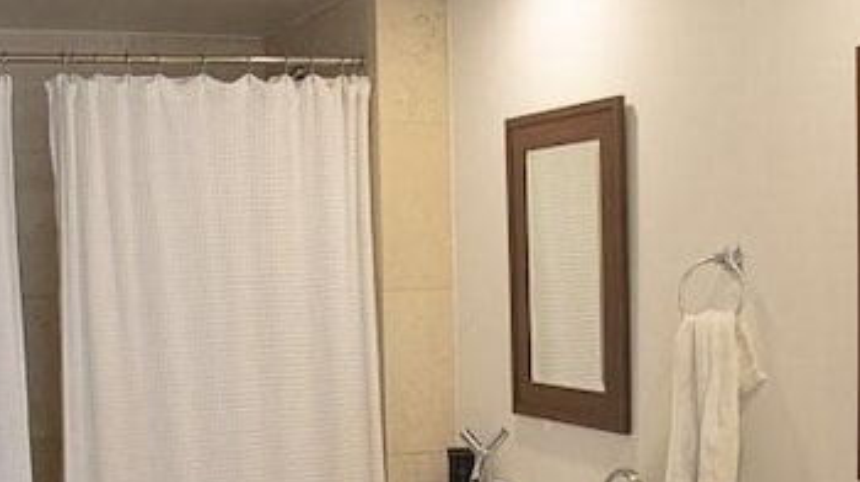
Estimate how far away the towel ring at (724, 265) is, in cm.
282.4
